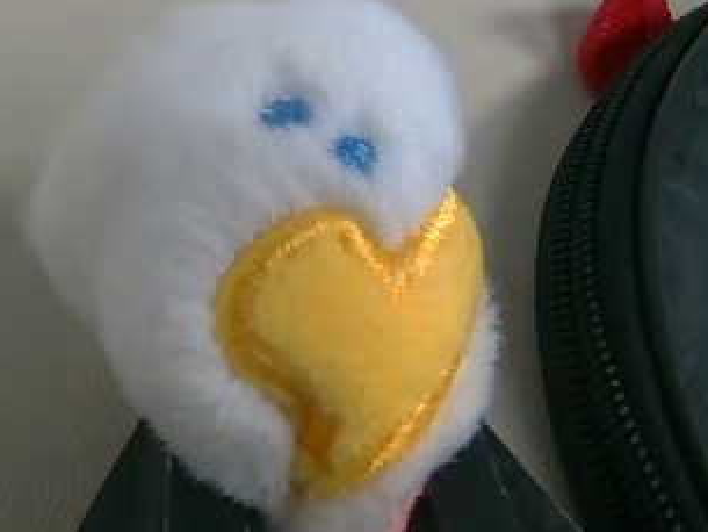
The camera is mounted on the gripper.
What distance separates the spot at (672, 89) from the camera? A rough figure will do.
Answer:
Roughly 0.14 m
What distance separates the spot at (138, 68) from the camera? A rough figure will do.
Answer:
Roughly 0.07 m
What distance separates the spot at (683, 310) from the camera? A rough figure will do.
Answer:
Roughly 0.13 m
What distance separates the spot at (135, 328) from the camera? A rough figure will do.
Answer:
Roughly 0.06 m
